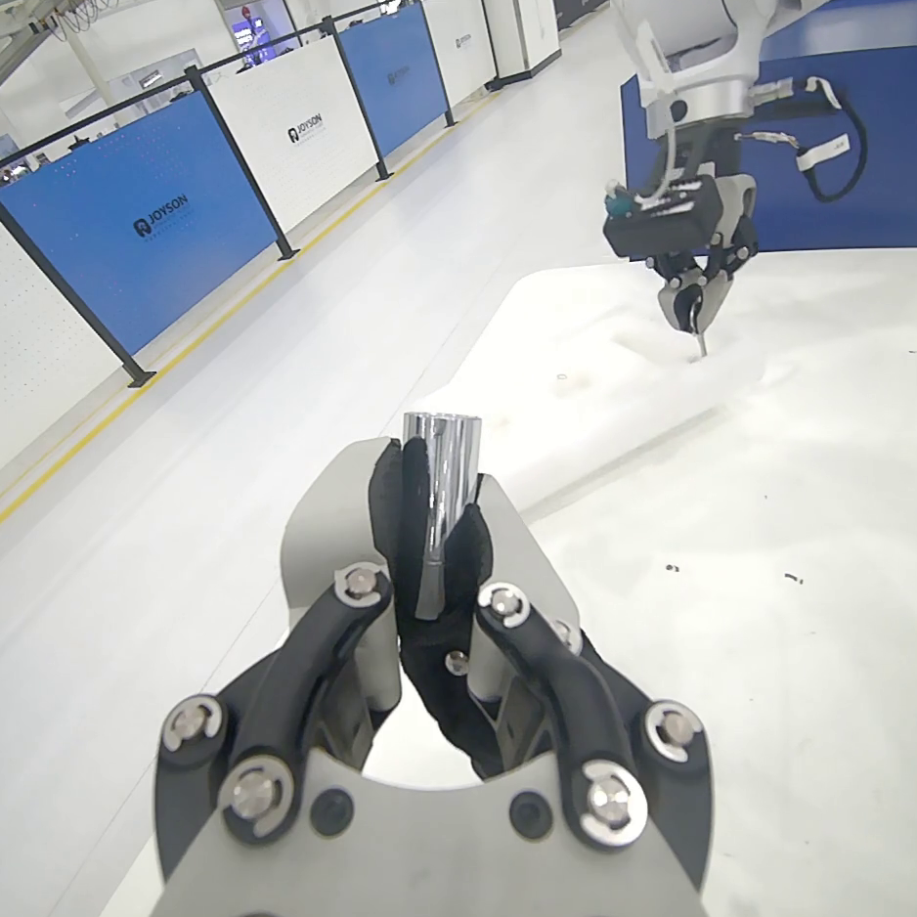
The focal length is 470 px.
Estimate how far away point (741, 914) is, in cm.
22.5
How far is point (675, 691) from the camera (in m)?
0.31
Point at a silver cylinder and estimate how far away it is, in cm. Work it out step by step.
Pixel: (450, 438)
Endpoints: (442, 414), (442, 610)
Size in the image = 610 - 414 = 196 px
Real size ≈ 4.7 cm
Distance = focal length × real size / size in the image = 470 × 4.7 / 196 = 11.3 cm
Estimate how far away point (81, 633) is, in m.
1.46
